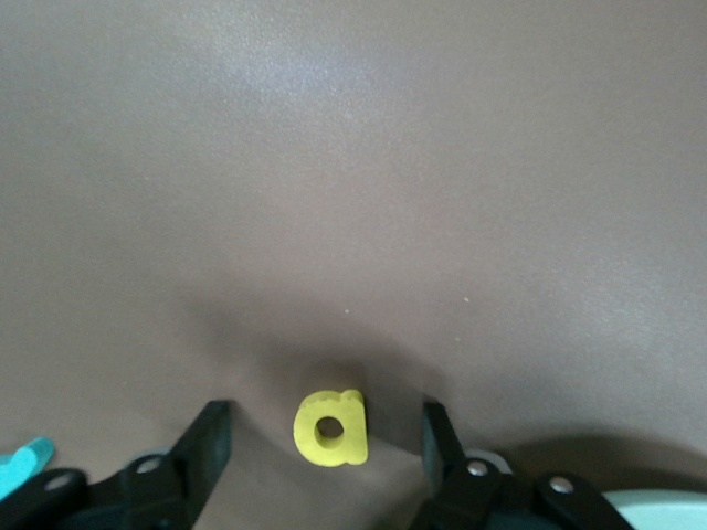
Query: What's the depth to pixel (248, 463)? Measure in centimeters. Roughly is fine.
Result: 16cm from the camera.
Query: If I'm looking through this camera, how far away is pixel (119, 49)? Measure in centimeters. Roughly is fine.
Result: About 14cm from the camera.
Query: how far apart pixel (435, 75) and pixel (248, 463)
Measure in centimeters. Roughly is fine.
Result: roughly 15cm
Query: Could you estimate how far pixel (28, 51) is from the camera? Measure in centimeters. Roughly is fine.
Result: Close to 14cm.
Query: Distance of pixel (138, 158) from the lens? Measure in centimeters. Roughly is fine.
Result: 14cm from the camera.
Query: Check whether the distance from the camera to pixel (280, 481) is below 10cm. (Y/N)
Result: N
